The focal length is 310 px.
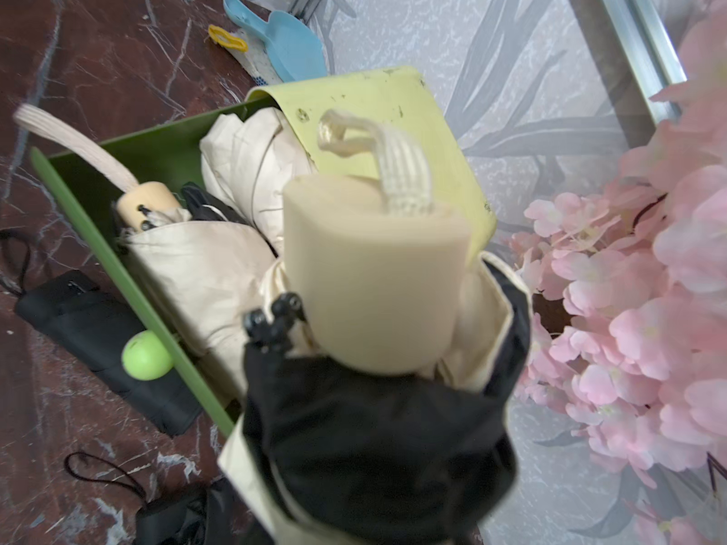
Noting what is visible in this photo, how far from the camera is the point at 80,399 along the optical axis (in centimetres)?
25.1

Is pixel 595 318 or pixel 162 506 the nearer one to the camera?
pixel 595 318

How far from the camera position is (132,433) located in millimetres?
266

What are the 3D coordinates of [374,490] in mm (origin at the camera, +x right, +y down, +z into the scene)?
(2, 32, 48)

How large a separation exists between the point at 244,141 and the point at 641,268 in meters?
0.250

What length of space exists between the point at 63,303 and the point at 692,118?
41.5cm

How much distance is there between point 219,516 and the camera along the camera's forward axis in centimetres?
25.3

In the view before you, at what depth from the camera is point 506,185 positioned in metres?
0.445

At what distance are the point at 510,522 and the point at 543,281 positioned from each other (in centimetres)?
50.2

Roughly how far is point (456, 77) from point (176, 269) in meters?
0.475

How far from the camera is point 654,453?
205 millimetres

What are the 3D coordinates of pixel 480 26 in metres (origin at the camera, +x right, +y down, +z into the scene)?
(0.161, -0.316, 0.429)

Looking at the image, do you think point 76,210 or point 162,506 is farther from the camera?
point 162,506

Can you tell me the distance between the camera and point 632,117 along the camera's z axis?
34.8 cm

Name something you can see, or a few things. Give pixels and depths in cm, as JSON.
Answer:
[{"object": "blossoms", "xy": [705, 283], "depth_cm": 11.7}]

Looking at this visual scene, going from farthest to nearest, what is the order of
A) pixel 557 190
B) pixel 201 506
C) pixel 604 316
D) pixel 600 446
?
pixel 557 190 → pixel 201 506 → pixel 600 446 → pixel 604 316

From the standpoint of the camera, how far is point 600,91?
36.2 cm

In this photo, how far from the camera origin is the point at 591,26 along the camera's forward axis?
356 mm
